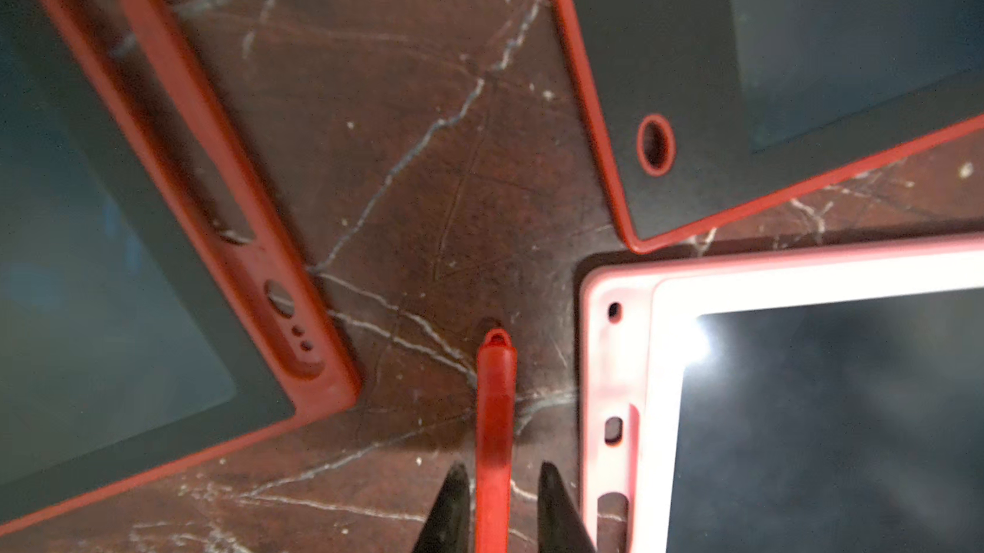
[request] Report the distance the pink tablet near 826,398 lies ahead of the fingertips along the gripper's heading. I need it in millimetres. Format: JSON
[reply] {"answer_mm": 13}
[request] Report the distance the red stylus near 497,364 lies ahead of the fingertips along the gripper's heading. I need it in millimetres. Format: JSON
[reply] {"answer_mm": 7}
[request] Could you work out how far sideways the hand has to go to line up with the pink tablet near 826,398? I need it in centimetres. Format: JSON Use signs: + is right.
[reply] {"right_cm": 8.4}
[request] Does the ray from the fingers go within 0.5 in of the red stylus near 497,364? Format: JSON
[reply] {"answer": false}
